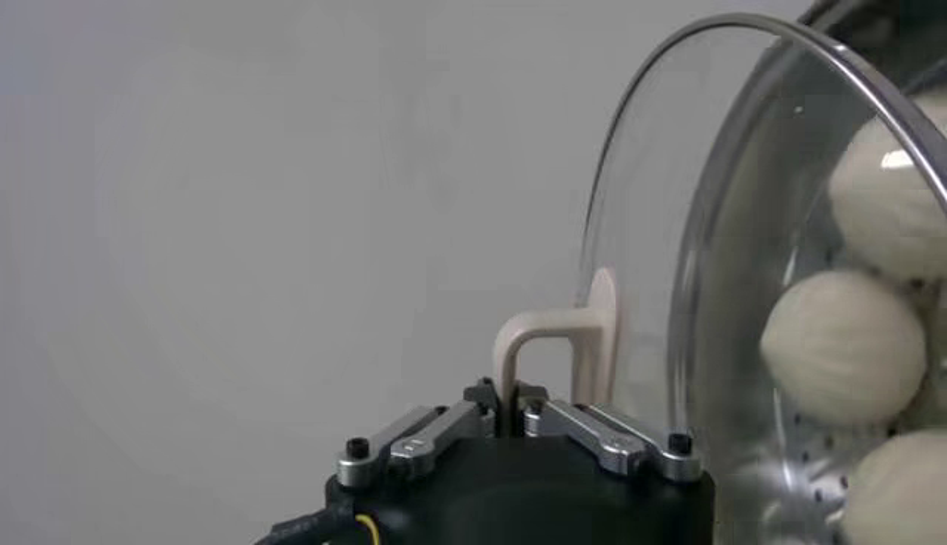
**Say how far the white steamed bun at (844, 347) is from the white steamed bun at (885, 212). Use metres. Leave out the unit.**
0.066

